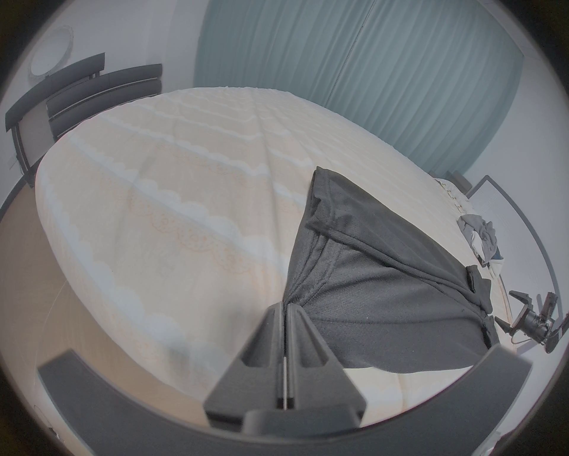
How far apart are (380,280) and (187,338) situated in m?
0.149

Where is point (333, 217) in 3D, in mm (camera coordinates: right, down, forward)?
(42, -9, 127)

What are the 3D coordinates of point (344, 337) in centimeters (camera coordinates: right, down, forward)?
(4.3, 7.6, 8.9)

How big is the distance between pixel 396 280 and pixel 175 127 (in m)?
0.331

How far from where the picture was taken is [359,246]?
12.4 centimetres

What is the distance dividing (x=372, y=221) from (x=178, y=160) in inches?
8.22

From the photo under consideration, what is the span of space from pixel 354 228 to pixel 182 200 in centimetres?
14.5

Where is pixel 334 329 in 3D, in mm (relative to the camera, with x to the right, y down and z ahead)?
(34, 67, 88)

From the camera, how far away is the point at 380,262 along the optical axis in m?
0.129

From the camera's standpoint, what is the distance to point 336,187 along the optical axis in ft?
0.507

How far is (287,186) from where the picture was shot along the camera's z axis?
0.164m

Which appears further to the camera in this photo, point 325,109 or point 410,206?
point 325,109

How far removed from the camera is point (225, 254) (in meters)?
0.096

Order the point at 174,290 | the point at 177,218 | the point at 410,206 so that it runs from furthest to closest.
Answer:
the point at 410,206
the point at 177,218
the point at 174,290

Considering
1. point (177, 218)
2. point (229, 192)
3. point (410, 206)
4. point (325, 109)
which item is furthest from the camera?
point (325, 109)

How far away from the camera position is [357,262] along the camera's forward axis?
0.121 meters

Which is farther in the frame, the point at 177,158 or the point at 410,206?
the point at 410,206

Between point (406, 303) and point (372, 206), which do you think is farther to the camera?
point (372, 206)

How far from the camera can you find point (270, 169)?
0.525 feet

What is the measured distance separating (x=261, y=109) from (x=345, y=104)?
1324 millimetres

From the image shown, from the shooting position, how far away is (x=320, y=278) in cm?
10.5

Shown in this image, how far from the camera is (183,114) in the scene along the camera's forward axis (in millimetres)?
204

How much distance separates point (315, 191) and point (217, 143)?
0.450 feet
